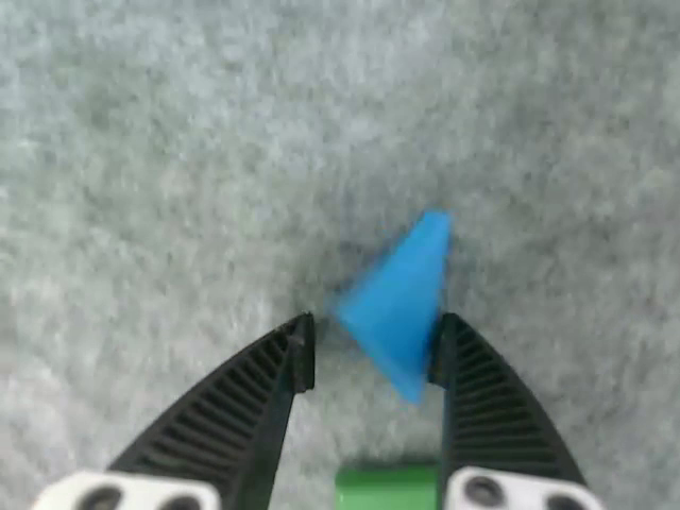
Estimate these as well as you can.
Tell me the distance from the viewpoint to the blue triangle at [397, 302]. [inches] Roughly is fine. Answer in JSON. Answer: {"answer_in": 4}
Tell me the distance from the viewpoint to point [287, 262]. [inches] Roughly is fine. Answer in JSON. Answer: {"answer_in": 5}
Tell me the distance from the viewpoint to point [326, 448]. [inches] Roughly is fine. Answer in JSON. Answer: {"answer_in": 5}
Tell me the distance from the viewpoint to point [602, 392]. [inches] Roughly is fine. Answer in JSON. Answer: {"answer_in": 5}
Tell me the distance from the viewpoint to point [384, 117]. [inches] Roughly is fine. Answer in JSON. Answer: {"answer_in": 4}
Tell me the distance from the viewpoint to point [570, 86]. [inches] Roughly is fine. Answer in JSON. Answer: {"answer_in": 4}
